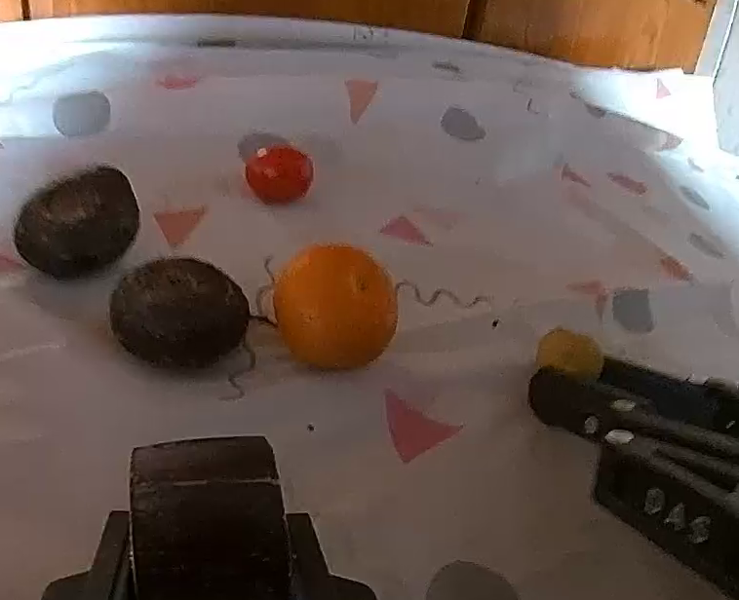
**Find the distance between point [158, 253] and the camera.**
22.2 cm

**I want to know how far point [506, 158] is from the camera.**
37.4 cm

**please estimate depth for point [302, 520]**
10.7 cm

**Is point [692, 177] more than 20 cm from where the picture was taken? True or false?**
true

**Identify the one closer to the camera: point [202, 475] or point [662, 191].**
point [202, 475]

**How far does point [480, 259] lie from the point of view of this shot?**
27.7 cm

